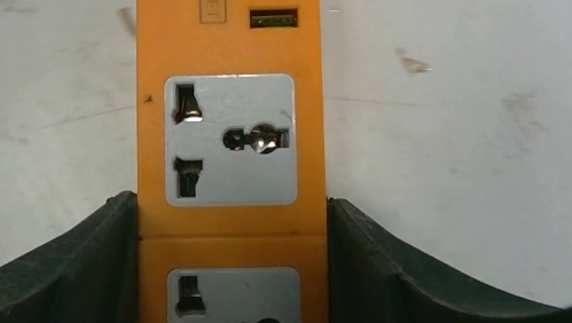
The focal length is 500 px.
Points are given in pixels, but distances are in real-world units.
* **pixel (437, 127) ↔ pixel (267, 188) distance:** 6.5 cm
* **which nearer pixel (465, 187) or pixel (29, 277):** pixel (29, 277)
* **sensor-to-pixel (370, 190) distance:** 16.0 cm
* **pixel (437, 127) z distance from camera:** 16.2 cm
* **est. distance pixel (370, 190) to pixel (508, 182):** 4.3 cm
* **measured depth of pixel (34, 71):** 15.5 cm
